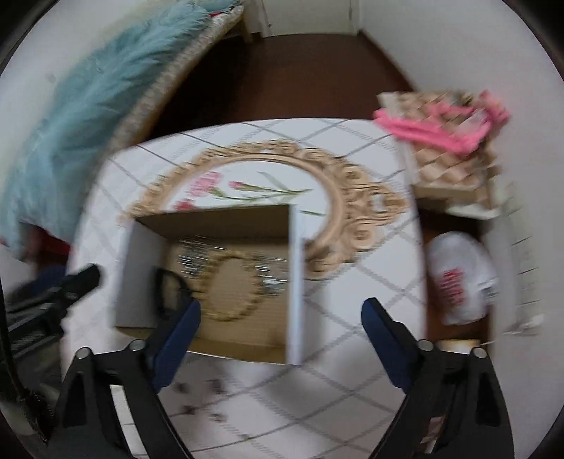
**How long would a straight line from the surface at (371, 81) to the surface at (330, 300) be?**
Around 136.8 cm, point to point.

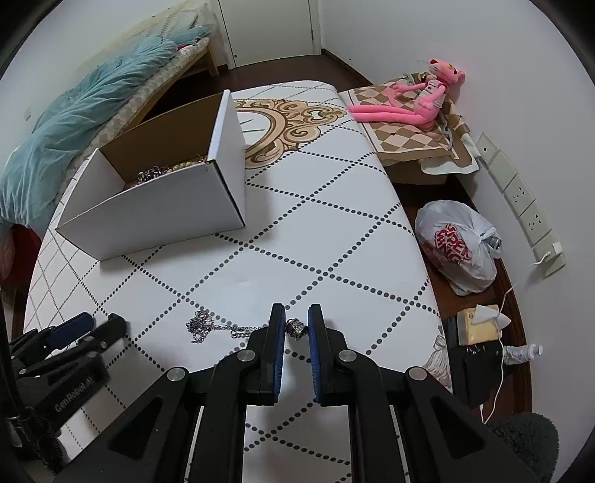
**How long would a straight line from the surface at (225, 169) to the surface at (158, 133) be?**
Around 14.0 cm, point to point.

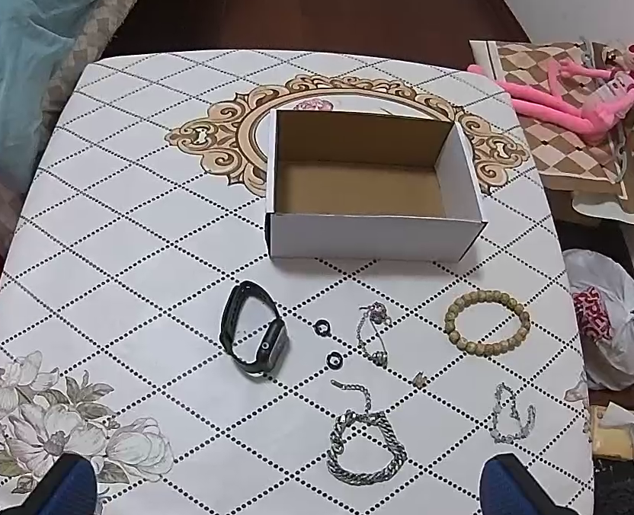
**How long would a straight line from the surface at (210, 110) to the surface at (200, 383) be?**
Around 31.1 cm, point to point.

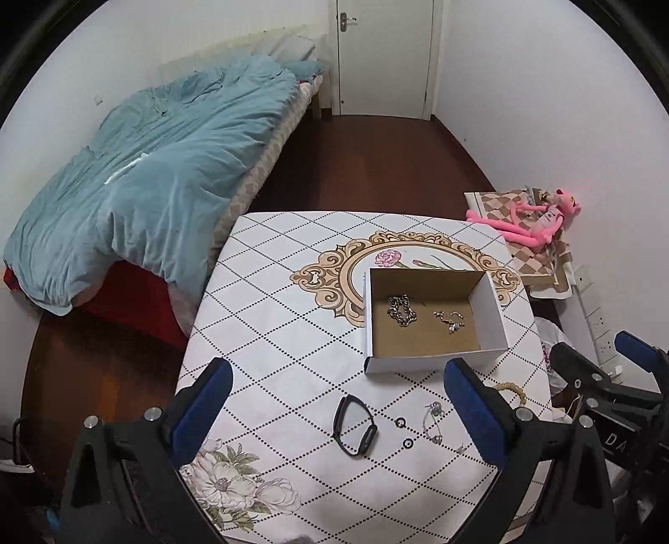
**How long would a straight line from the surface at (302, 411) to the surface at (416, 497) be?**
Around 18.5 cm, point to point.

